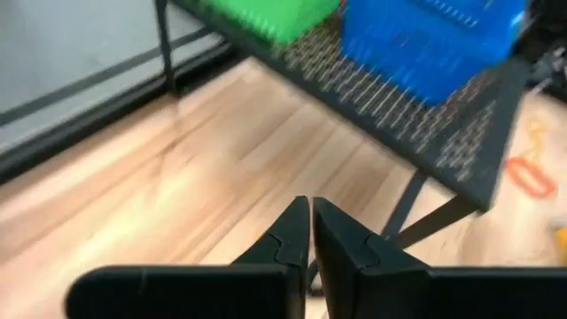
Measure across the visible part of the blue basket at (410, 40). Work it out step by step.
Real size ≈ 10.7 cm
Edge pixels: (344, 52), (508, 52)
Size in the image = 508 − 344 = 164 px
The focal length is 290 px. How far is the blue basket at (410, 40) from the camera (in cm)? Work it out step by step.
Distance = focal length × real size ÷ size in the image = 290 × 10.7 ÷ 164 = 18.9 cm
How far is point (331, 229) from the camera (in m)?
0.078
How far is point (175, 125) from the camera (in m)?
0.333
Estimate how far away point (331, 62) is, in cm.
23.1
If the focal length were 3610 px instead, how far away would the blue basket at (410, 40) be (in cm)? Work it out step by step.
Distance = focal length × real size ÷ size in the image = 3610 × 10.7 ÷ 164 = 235.5 cm
